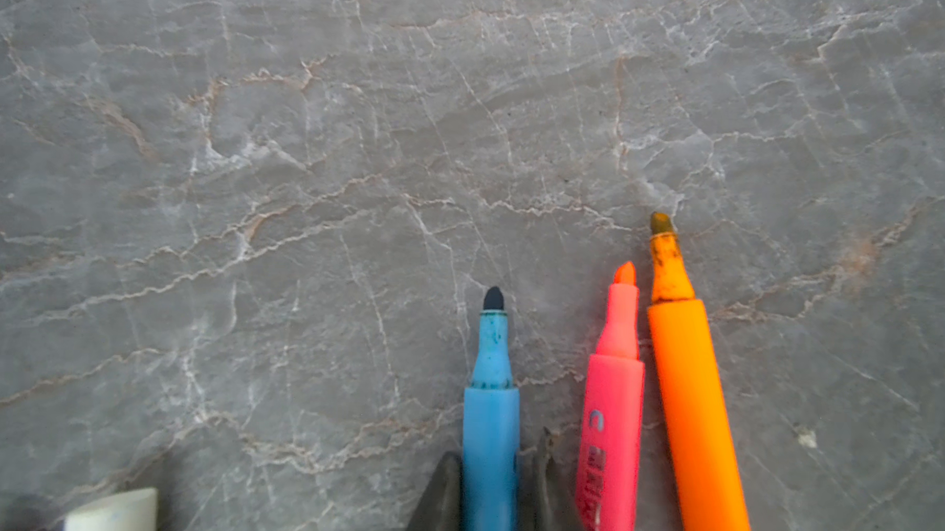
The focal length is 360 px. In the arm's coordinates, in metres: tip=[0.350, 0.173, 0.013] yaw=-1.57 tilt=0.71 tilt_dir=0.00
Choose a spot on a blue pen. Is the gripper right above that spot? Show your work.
Blue pen: at (491, 426)
Where the gripper would land: (491, 474)
Gap right in the image ≈ 0.000 m
Gap up in the image ≈ 0.013 m
Image right, in the arm's axes = (cos(yaw), sin(yaw)) = (cos(-1.57), sin(-1.57)) = (0.001, -1.000)
Image up, in the arm's axes = (-sin(yaw), cos(yaw)) = (1.000, 0.001)
Move = gap right × image right + gap up × image up = 0.000 × (0.001, -1.000) + 0.013 × (1.000, 0.001) = (0.013, 0.000) m
New position = tip + move = (0.350, 0.173) + (0.013, 0.000) = (0.363, 0.173) m
Length of the move = √(0.013² + 0.000²) = 0.013 m
Lined up (within 0.02 m)? 0.013 < 0.02, so yes
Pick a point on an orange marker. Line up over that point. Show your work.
Orange marker: at (711, 496)
Where the gripper would land: (491, 474)
Gap right in the image ≈ 0.053 m
Gap up in the image ≈ -0.003 m
Image right, in the arm's axes = (cos(yaw), sin(yaw)) = (cos(-1.57), sin(-1.57)) = (0.001, -1.000)
Image up, in the arm's axes = (-sin(yaw), cos(yaw)) = (1.000, 0.001)
Move = gap right × image right + gap up × image up = 0.053 × (0.001, -1.000) + (-0.003) × (1.000, 0.001) = (-0.003, -0.053) m
New position = tip + move = (0.350, 0.173) + (-0.003, -0.053) = (0.347, 0.120) m
Length of the move = √((-0.003)² + (-0.053)²) = 0.053 m
Lined up already (within 0.02 m)? 0.053 ≥ 0.02, so no
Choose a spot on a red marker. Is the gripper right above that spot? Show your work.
Red marker: at (613, 398)
Where the gripper would land: (491, 474)
Gap right in the image ≈ 0.031 m
Gap up in the image ≈ 0.019 m
Image right, in the arm's axes = (cos(yaw), sin(yaw)) = (cos(-1.57), sin(-1.57)) = (0.001, -1.000)
Image up, in the arm's axes = (-sin(yaw), cos(yaw)) = (1.000, 0.001)
Move = gap right × image right + gap up × image up = 0.031 × (0.001, -1.000) + 0.019 × (1.000, 0.001) = (0.019, -0.031) m
New position = tip + move = (0.350, 0.173) + (0.019, -0.031) = (0.369, 0.142) m
Length of the move = √(0.019² + (-0.031)²) = 0.036 m
Lined up (within 0.02 m)? 0.036 ≥ 0.02, so no
